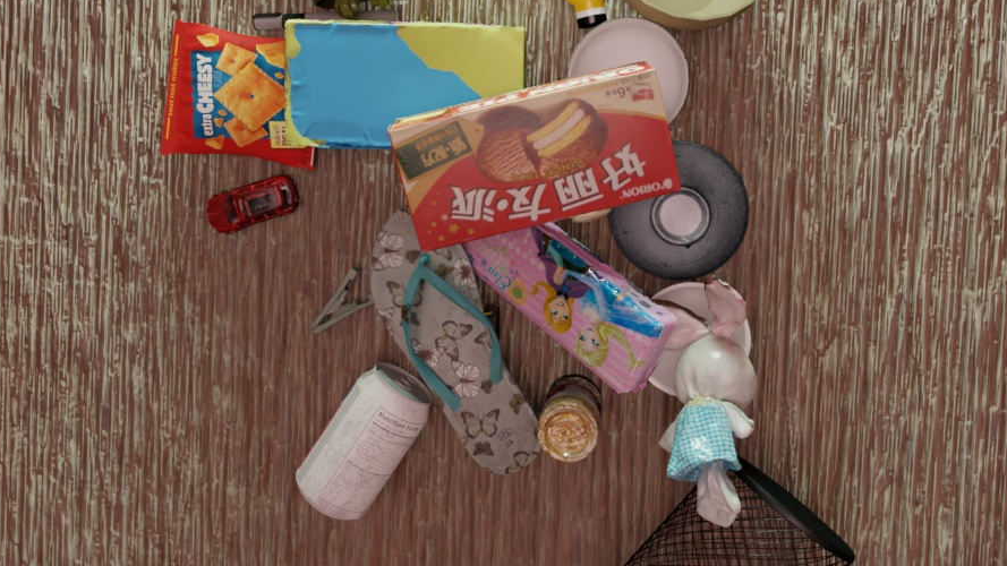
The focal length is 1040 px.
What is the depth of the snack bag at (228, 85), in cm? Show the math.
Edge pixels: (161, 150), (315, 150)
Real span ~ 14.9 cm
Span in pixels = 315 - 161 = 154 px
Distance from the camera = focal length * real span / span in pixels = 1040 * 14.9 / 154 = 100.6 cm
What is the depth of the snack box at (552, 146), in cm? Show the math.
Edge pixels: (402, 187), (669, 125)
Real span ~ 24.0 cm
Span in pixels = sqrt((669 - 402)**2 + (187 - 125)**2) = 274 px
Distance from the camera = focal length * real span / span in pixels = 1040 * 24.0 / 274 = 91.1 cm
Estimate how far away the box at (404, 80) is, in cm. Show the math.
Edge pixels: (287, 82), (523, 82)
Real span ~ 22.1 cm
Span in pixels = 523 - 287 = 236 px
Distance from the camera = focal length * real span / span in pixels = 1040 * 22.1 / 236 = 97.4 cm
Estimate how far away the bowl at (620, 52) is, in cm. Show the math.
Edge pixels: (576, 45), (687, 96)
Real span ~ 11.4 cm
Span in pixels = sqrt((687 - 576)**2 + (96 - 45)**2) = 122 px
Distance from the camera = focal length * real span / span in pixels = 1040 * 11.4 / 122 = 97.2 cm
